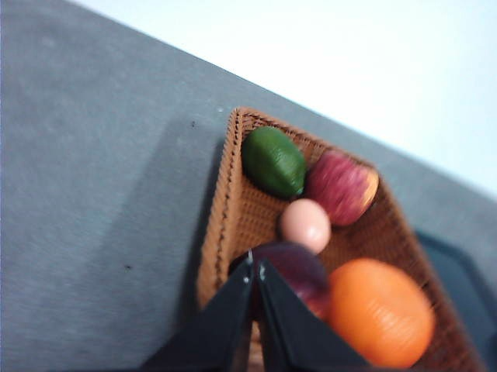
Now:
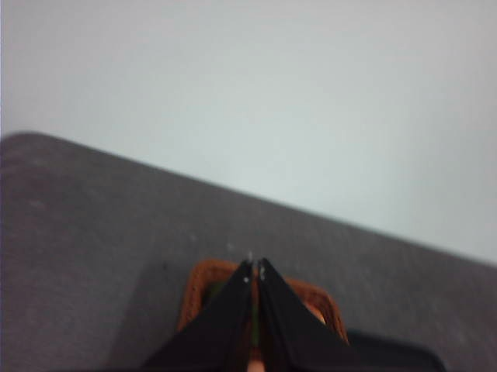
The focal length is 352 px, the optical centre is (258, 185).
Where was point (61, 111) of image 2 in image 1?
out of view
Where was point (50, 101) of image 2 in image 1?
out of view
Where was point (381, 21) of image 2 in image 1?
out of view
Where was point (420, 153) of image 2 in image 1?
[460, 63]
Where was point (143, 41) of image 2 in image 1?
out of view
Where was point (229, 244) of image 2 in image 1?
hidden
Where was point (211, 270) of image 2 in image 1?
[251, 118]
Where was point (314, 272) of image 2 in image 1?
hidden
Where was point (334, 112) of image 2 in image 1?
[379, 2]
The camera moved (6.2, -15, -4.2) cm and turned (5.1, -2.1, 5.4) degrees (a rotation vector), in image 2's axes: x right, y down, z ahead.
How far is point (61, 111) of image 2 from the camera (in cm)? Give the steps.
In image 1: out of view, so can't triangulate
Estimated depth: about 69.3 cm
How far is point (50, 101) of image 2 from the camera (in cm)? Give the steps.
In image 1: out of view, so can't triangulate
Estimated depth: about 68.3 cm
